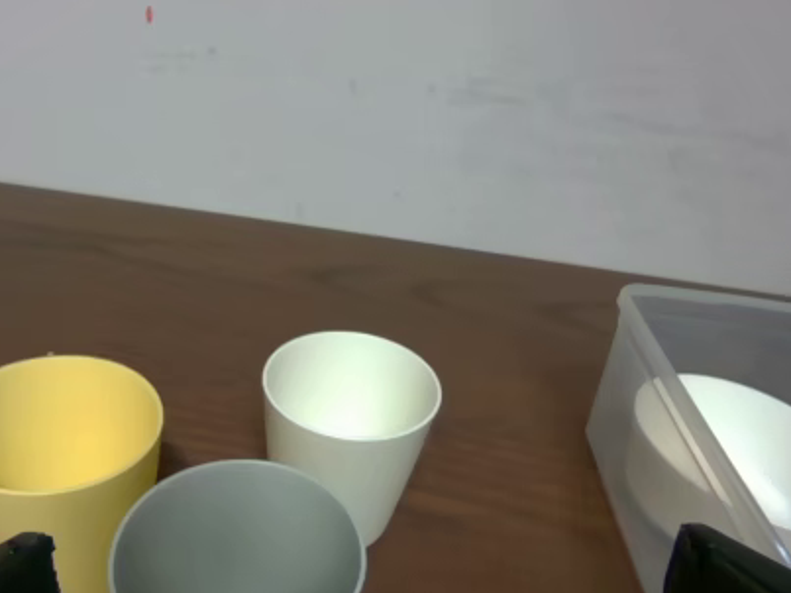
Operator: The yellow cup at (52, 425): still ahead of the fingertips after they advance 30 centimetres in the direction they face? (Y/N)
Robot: N
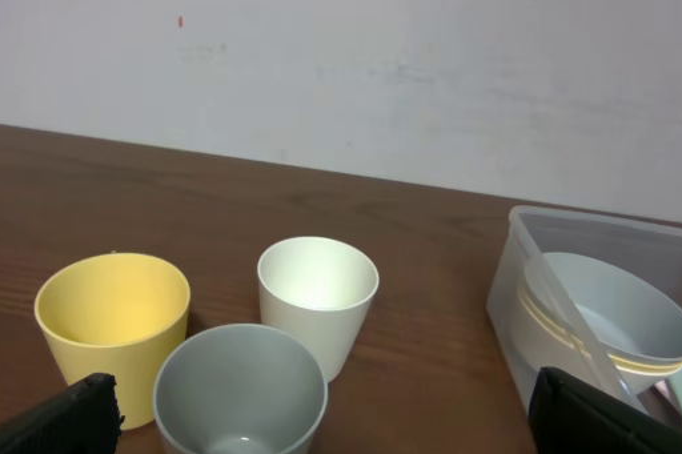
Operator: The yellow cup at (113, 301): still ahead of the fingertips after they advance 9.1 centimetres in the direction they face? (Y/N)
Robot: Y
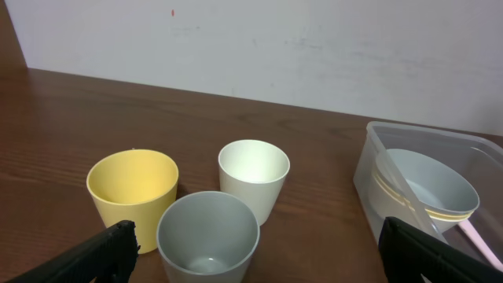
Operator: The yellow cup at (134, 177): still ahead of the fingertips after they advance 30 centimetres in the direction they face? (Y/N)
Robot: N
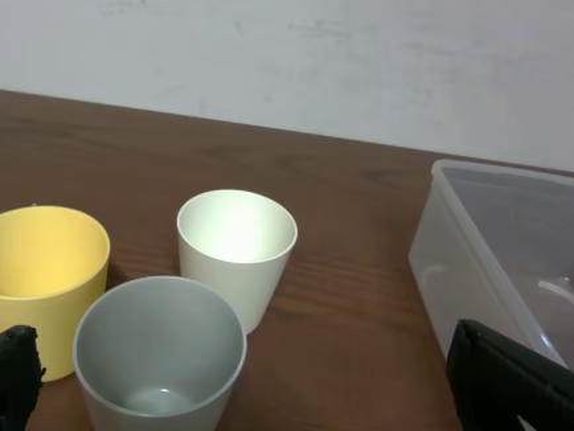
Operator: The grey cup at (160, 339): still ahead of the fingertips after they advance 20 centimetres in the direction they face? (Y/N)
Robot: N
